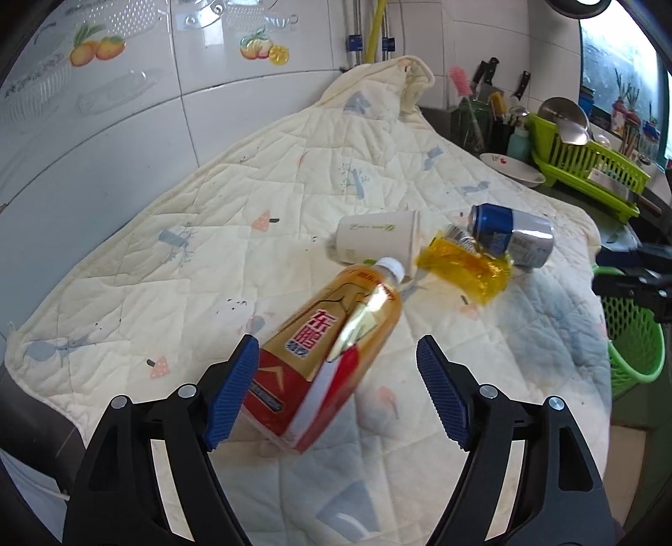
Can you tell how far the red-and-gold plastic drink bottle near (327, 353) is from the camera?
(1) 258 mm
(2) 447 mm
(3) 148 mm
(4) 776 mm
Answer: 3
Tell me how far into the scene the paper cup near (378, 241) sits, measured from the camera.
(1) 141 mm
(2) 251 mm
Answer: 2
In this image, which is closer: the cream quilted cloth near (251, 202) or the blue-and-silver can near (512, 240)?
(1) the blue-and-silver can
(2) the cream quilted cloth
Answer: 1
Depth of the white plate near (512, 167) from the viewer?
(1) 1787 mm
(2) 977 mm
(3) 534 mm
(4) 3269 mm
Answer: 3
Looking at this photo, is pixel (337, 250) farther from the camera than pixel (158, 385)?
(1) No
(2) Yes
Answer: 2
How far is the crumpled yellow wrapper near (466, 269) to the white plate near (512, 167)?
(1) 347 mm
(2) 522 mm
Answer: 2
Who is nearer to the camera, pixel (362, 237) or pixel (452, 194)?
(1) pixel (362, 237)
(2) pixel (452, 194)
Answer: 1
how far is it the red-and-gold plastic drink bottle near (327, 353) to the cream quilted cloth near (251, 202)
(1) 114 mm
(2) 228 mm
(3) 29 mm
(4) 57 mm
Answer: 2
